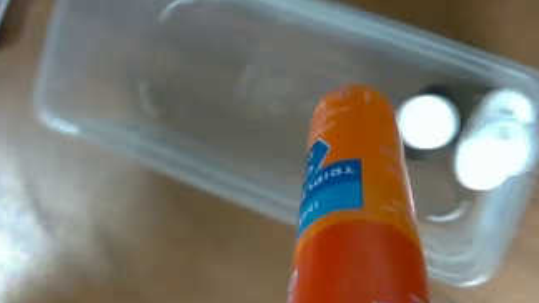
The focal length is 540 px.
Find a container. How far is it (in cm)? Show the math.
Location: (197, 54)
Endpoints: (251, 207), (328, 0)
Apparent span = √((328 − 251)² + (207 − 0)²) = 221 px
Physical span ≈ 17.7 cm
Distance = focal length × physical span / apparent span = 540 × 17.7 / 221 = 43.2 cm
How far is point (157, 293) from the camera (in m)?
0.464
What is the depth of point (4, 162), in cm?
48.6
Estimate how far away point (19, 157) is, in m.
0.483
